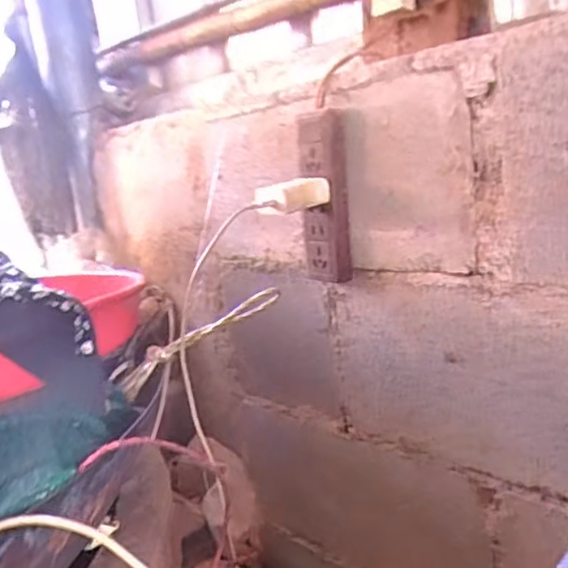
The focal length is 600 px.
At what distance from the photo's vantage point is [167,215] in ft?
3.48

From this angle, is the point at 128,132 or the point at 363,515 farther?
the point at 128,132

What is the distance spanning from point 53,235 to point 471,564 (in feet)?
3.09

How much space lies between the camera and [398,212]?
0.59 metres

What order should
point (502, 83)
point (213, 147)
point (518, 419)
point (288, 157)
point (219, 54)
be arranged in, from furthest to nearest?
point (219, 54), point (213, 147), point (288, 157), point (518, 419), point (502, 83)

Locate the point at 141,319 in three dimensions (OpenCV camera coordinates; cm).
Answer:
(-26.0, 6.4, 109.2)

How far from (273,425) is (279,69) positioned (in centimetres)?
56.3

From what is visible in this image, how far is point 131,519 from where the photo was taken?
0.58 metres

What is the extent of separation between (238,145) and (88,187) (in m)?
0.56

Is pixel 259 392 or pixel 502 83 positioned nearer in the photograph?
pixel 502 83

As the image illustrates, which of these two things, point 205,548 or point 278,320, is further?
point 205,548

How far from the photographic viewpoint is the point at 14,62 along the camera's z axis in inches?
45.64

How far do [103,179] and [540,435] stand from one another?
92.5cm

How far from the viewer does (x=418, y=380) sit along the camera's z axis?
62.1 cm

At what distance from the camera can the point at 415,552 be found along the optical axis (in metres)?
0.69

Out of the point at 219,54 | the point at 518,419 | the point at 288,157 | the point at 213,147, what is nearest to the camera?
the point at 518,419

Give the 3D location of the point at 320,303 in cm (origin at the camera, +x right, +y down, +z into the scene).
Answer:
(4.3, 2.3, 70.8)

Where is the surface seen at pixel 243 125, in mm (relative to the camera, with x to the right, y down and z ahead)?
(-52, -201, 757)

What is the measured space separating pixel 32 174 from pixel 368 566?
0.90 meters

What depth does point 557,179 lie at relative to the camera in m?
0.46

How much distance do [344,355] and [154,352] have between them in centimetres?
22.7

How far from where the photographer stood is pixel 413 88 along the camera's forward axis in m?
0.49

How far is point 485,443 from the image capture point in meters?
0.58
